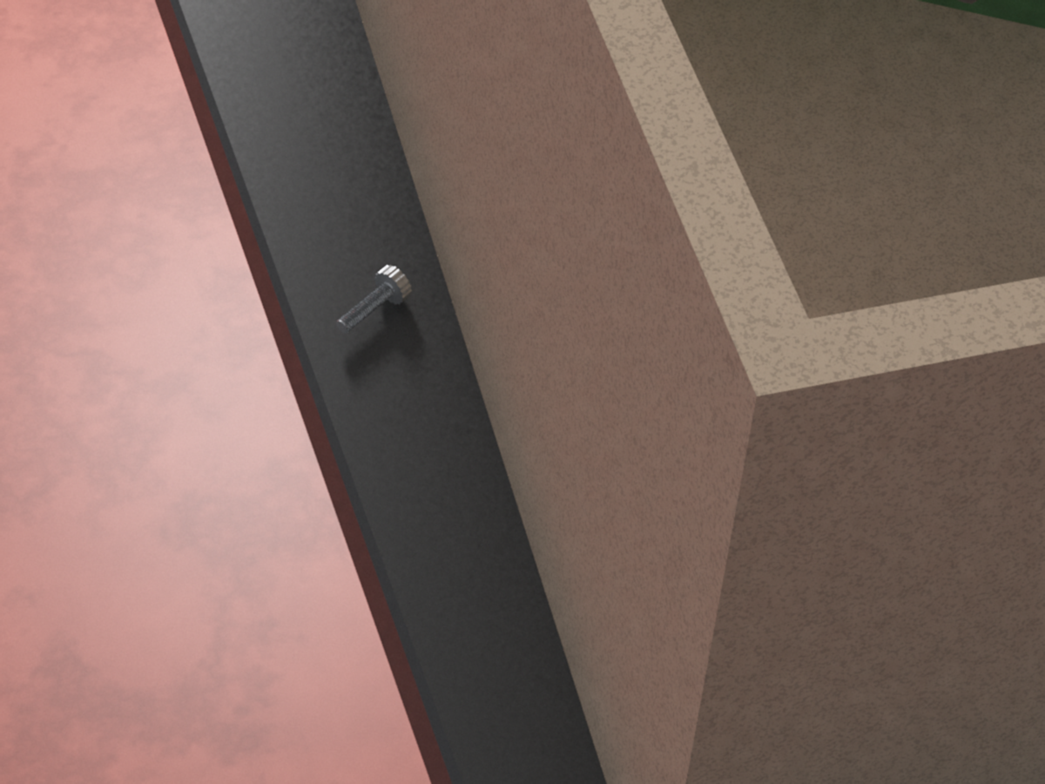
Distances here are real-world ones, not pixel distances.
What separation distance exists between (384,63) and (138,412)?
3.444ft

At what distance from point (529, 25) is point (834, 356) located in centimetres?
11.8

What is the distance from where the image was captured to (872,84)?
0.57 metres

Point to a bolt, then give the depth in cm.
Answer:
(385, 291), 51.3 cm

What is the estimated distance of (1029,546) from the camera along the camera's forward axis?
33.2cm

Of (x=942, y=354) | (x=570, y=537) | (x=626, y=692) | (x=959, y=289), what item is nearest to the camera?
(x=942, y=354)

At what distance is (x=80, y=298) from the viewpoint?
1.65 metres

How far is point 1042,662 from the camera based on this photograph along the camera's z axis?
364 mm

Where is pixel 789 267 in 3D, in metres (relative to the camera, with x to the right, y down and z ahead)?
(0.068, -0.032, 0.527)

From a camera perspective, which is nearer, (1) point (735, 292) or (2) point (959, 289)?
(1) point (735, 292)

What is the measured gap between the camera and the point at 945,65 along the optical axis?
57.8 cm

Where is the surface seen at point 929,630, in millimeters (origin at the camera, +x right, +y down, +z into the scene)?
(68, 40, 345)

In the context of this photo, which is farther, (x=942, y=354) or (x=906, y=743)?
(x=906, y=743)

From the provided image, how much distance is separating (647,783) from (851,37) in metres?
0.27

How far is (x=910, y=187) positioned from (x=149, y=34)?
4.587 ft

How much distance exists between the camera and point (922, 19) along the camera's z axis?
591 millimetres

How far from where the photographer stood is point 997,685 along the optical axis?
0.37 meters

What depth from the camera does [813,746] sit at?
1.200 feet
